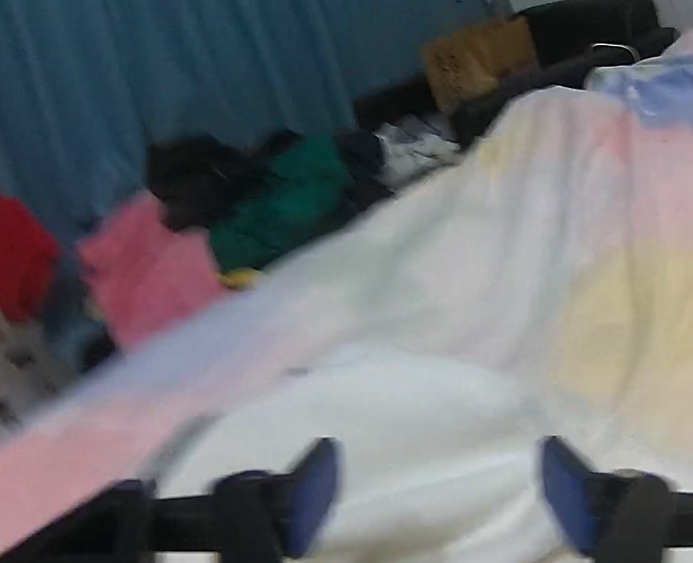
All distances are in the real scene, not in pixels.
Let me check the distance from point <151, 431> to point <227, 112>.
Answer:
4.4 ft
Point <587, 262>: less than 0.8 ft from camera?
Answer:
no
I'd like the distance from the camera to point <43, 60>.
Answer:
4.4 ft
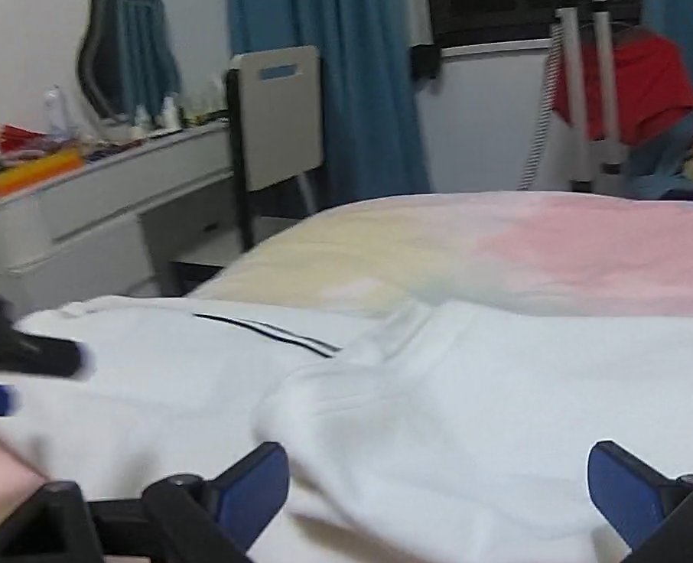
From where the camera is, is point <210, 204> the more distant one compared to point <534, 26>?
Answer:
yes
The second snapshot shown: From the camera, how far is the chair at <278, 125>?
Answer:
5.2 ft
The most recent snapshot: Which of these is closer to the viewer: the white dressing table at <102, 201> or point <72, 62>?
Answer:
the white dressing table at <102, 201>
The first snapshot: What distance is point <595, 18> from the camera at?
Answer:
4.2 ft
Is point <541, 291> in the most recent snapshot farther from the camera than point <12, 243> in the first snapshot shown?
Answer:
no
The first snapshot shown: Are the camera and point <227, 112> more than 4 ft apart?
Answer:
yes
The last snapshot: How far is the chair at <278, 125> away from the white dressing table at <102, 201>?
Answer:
1.8 ft
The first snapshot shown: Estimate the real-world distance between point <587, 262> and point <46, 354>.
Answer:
4.5 ft
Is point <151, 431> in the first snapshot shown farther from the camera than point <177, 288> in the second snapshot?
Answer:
no
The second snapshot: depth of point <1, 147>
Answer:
4.8 ft
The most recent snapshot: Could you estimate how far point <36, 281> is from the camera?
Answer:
4.1 ft
